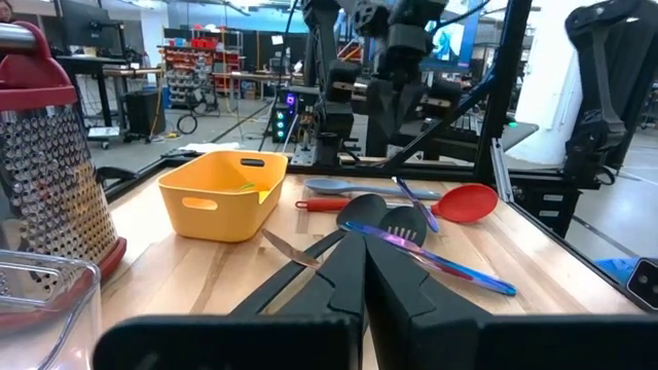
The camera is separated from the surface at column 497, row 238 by 488 mm.
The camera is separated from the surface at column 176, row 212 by 411 mm.
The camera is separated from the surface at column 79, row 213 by 322 mm.
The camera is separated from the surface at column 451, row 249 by 458 mm.
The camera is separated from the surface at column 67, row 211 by 308 mm.
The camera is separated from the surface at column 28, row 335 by 244 mm.
